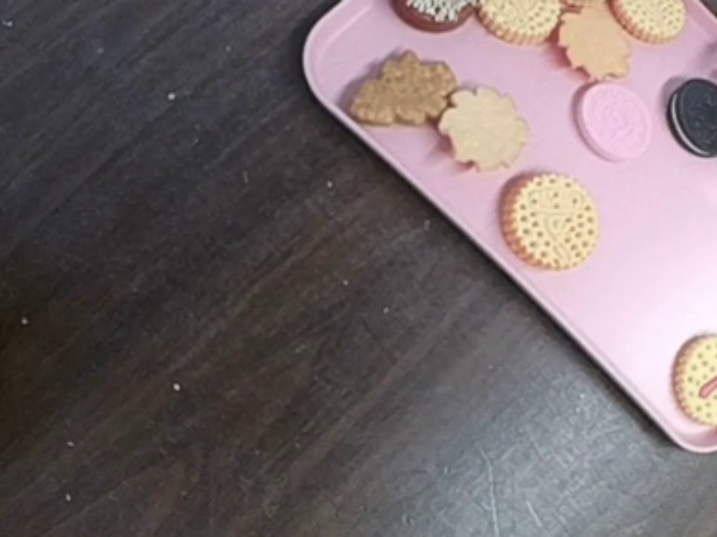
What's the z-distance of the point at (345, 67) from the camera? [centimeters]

30 cm

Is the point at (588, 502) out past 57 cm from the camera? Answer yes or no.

no

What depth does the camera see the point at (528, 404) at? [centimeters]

29 cm

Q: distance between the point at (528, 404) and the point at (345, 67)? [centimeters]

19 cm

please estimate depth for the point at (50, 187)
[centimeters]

28 cm

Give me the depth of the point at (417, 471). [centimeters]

28 cm

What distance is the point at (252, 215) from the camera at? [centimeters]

29 cm

